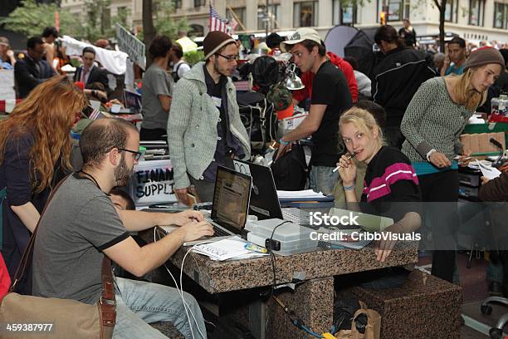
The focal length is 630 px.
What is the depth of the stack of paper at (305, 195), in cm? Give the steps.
Endpoints: (278, 197), (328, 197)
Real size ≈ 31.2 cm
Size in pixels = 328 − 278 = 50 px
Distance = focal length × real size / size in pixels = 630 × 31.2 / 50 = 393.1 cm
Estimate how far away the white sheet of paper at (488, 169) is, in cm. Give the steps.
Endpoints: (476, 160), (498, 176)
Real size ≈ 23.2 cm
Size in pixels = √((498 − 476)² + (176 − 160)²) = 27 px
Distance = focal length × real size / size in pixels = 630 × 23.2 / 27 = 541.3 cm
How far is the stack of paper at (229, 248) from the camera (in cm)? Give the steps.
Endpoints: (194, 252), (261, 246)
Real size ≈ 31.5 cm
Size in pixels = √((261 − 194)² + (252 − 246)²) = 67 px
Distance = focal length × real size / size in pixels = 630 × 31.5 / 67 = 296.2 cm
